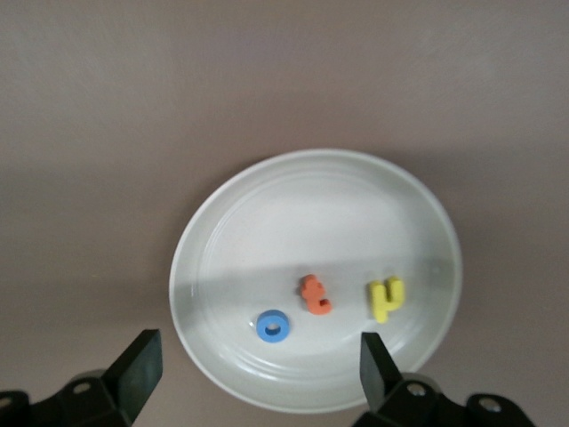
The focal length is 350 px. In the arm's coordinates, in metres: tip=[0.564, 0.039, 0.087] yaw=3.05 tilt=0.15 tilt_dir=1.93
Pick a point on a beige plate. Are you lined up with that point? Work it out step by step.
Beige plate: pixel (222, 231)
Going straight down, the gripper lands at: (262, 267)
Offset right in the image ≈ -0.026 m
Offset up in the image ≈ 0.030 m
Image right, in the arm's axes = (cos(yaw), sin(yaw)) = (cos(3.05), sin(3.05)) = (-0.996, 0.091)
Image up, in the arm's axes = (-sin(yaw), cos(yaw)) = (-0.091, -0.996)
Move = offset right × image right + offset up × image up = -0.026 × (-0.996, 0.091) + 0.030 × (-0.091, -0.996) = (0.023, -0.032) m
Target = tip + move = (0.564, 0.039) + (0.023, -0.032) = (0.587, 0.007) m
Distance to move = √(0.023² + (-0.032)²) = 0.039 m
Lined up (within 0.02 m)? 0.039 ≥ 0.02, so no
